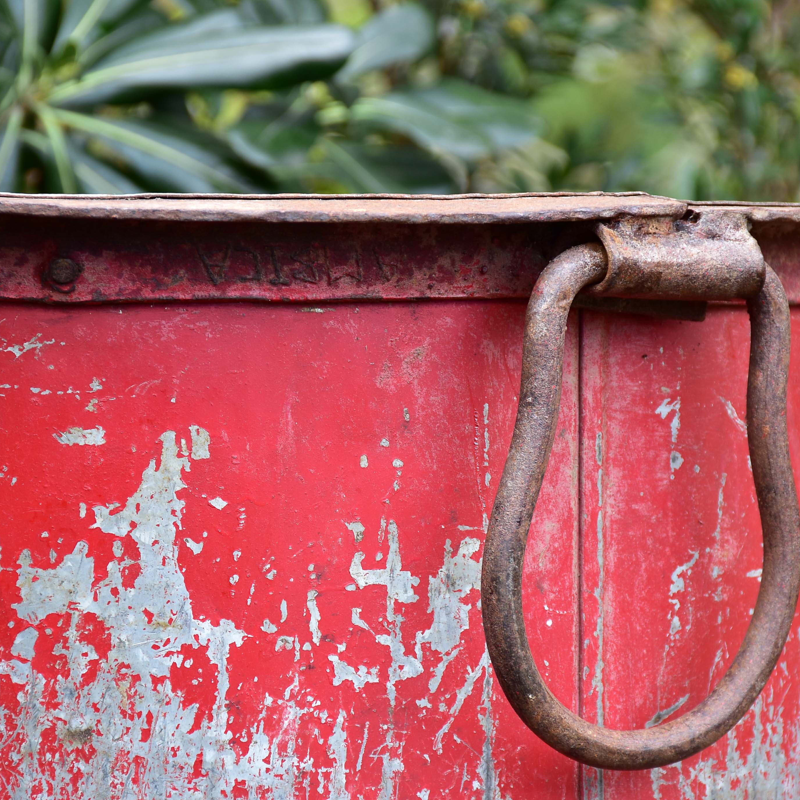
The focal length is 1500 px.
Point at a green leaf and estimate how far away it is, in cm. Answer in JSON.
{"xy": [214, 61], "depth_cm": 63.9}
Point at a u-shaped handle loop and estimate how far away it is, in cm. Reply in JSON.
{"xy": [525, 501], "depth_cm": 37.8}
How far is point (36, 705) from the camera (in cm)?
39.7
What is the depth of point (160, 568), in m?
0.397
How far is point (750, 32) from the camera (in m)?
0.761
